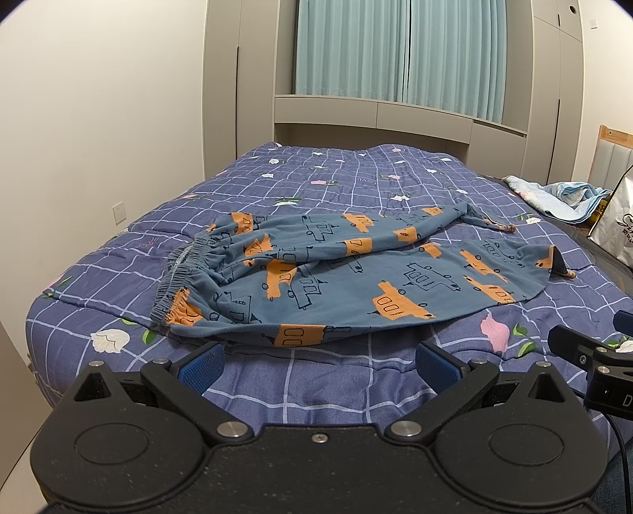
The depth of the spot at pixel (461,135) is one hundred sixty-nine centimetres.
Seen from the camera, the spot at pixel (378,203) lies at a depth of sixty-five centimetres.
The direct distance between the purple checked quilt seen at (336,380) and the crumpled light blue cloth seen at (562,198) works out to one hundred thirty-six centimetres.
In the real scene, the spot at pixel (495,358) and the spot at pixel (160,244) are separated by forty-eight centimetres, point to point.
